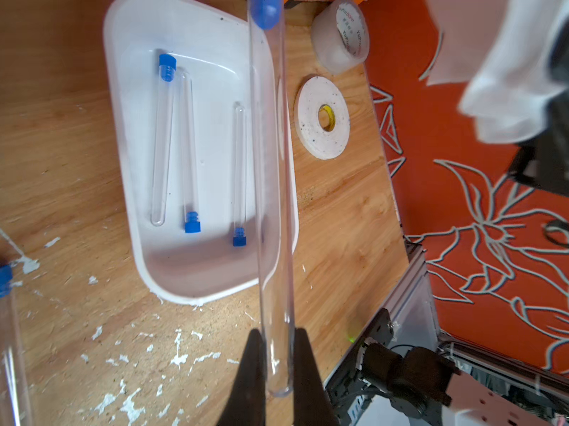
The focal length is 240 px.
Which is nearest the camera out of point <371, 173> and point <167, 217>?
Point <167, 217>.
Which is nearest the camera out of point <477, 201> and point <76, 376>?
Point <76, 376>.
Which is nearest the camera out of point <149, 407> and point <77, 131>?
Point <77, 131>.
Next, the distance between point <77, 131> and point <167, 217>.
Approx. 101 mm.
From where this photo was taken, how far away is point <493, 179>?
Approx. 470 mm.
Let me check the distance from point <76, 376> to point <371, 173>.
Approx. 496 mm.
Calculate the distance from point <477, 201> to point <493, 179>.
Approx. 53 mm.
